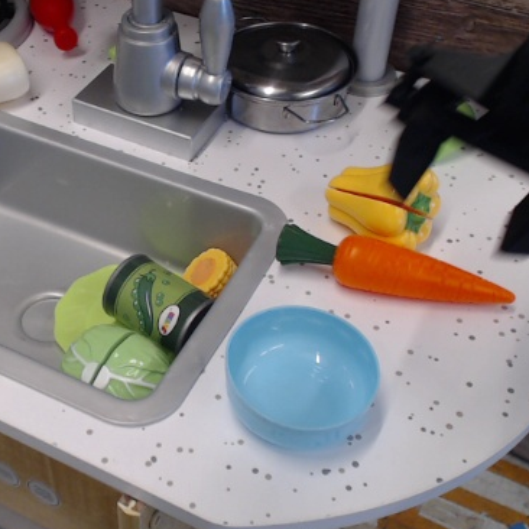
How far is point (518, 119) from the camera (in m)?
0.319
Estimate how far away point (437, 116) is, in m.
0.335
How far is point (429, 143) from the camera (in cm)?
34.2
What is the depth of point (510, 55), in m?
0.337
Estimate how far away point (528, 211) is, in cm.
36.9
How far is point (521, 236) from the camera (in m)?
0.361
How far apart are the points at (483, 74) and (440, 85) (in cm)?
1.6
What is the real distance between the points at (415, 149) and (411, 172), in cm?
1.4
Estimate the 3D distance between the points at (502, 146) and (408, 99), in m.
0.040
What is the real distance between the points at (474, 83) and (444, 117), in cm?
1.9
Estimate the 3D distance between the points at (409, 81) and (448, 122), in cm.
2.2
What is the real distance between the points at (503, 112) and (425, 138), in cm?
3.1
